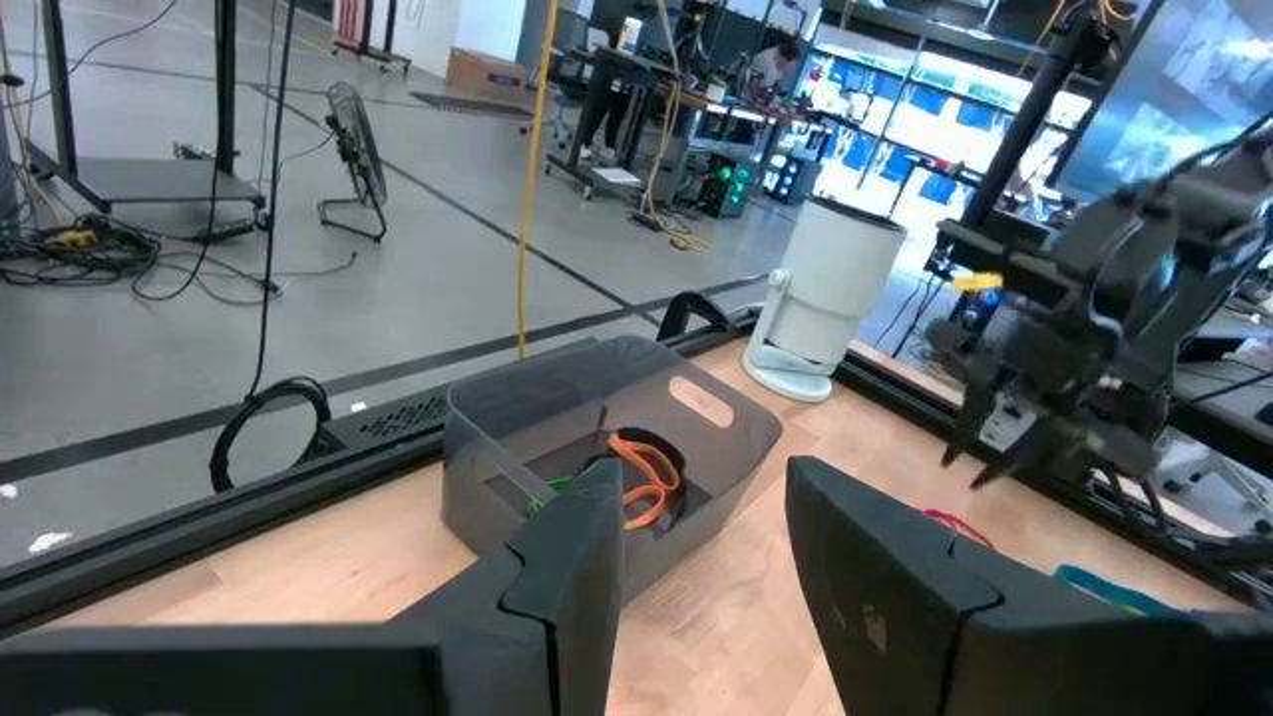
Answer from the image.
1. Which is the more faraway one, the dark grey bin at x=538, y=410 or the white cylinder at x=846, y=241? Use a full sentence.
When the dark grey bin at x=538, y=410 and the white cylinder at x=846, y=241 are compared by camera distance, the farther is the white cylinder.
